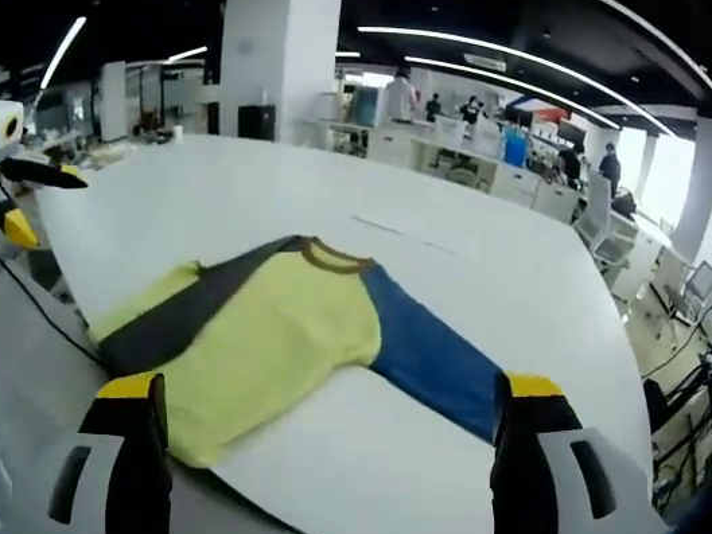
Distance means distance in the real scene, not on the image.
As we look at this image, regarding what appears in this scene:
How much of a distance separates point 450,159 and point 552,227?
14.188 ft

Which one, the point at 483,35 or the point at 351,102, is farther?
the point at 483,35

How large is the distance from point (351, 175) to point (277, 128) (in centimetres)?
220.4

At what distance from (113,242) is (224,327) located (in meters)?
0.387

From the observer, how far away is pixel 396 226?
2.183 feet

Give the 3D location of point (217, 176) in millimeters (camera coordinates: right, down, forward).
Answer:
(-457, -299, 833)

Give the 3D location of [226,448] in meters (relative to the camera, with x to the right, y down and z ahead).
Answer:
(-0.118, 0.176, 0.211)

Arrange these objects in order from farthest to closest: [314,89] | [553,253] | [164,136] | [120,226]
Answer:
1. [314,89]
2. [164,136]
3. [553,253]
4. [120,226]

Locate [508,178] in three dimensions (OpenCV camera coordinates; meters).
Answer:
(1.276, -0.710, 2.041)

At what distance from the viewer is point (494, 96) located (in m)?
5.107

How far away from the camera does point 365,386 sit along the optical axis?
30.6 centimetres

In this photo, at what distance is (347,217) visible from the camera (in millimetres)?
678

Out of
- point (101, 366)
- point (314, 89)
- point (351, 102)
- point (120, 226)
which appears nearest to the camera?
point (101, 366)

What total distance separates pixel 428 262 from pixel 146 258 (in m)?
0.547

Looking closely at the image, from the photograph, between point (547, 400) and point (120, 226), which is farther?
point (120, 226)

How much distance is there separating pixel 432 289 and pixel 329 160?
2.776 ft

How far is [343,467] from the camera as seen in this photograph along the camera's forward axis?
222 millimetres

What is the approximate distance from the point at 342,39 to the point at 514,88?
4.184 meters

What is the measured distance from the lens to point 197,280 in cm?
40.1

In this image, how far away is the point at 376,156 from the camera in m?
2.450

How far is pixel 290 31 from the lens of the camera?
6.914ft

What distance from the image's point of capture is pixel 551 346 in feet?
1.253

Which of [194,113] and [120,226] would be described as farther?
[194,113]
